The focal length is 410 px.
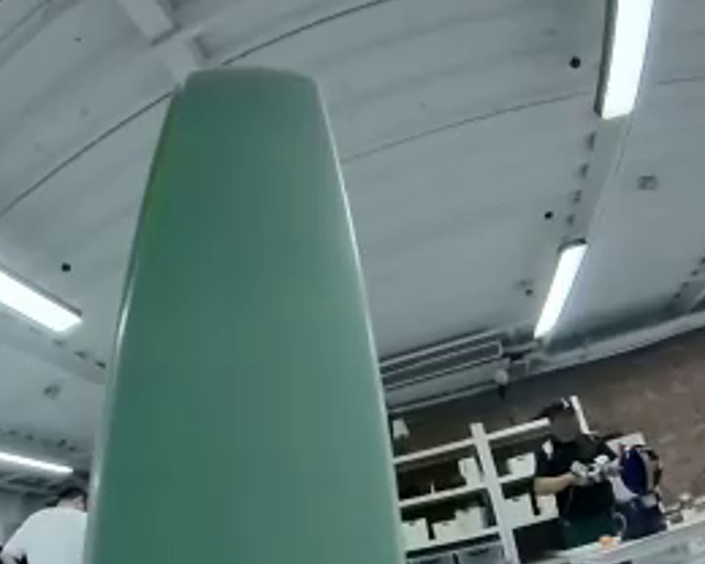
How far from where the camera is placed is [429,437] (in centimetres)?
402.8

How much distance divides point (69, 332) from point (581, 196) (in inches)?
143.83

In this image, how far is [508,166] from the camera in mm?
2487

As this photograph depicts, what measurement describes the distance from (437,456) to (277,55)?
3.368 meters

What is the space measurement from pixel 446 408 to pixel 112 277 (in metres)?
3.373

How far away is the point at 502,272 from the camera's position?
3340 millimetres

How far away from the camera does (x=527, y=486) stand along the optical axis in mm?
3431

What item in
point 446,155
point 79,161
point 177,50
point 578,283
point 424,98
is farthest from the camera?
point 578,283

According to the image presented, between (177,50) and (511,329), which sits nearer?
(177,50)

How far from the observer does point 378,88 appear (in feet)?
6.331

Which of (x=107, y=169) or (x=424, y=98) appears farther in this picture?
(x=424, y=98)

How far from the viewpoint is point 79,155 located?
66.20 inches

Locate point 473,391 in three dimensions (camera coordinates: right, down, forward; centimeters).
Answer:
(128.2, 108.6, 420.6)

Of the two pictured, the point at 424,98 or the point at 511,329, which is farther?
the point at 511,329

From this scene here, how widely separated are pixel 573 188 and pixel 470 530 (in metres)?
2.754

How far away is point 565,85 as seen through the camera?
211.2cm

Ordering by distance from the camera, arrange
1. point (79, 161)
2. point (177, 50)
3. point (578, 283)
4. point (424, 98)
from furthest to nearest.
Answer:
point (578, 283) → point (424, 98) → point (79, 161) → point (177, 50)

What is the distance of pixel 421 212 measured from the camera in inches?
103.38

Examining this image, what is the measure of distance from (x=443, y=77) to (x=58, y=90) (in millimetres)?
1634

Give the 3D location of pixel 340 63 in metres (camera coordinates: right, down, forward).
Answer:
(-0.027, -0.938, 1.795)

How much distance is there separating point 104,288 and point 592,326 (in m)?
4.459

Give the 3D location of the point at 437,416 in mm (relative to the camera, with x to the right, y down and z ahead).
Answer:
(920, 1345, 4145)

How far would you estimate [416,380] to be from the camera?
12.620 feet
